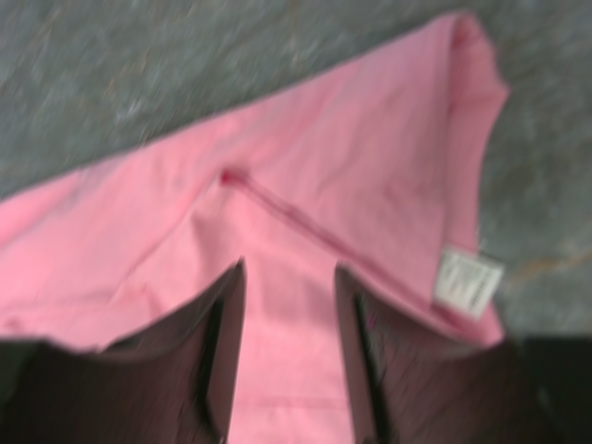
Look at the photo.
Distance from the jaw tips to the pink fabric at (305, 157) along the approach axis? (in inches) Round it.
3

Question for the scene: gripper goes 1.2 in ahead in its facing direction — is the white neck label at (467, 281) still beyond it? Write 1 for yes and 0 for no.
0

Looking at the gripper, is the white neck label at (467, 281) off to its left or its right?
right

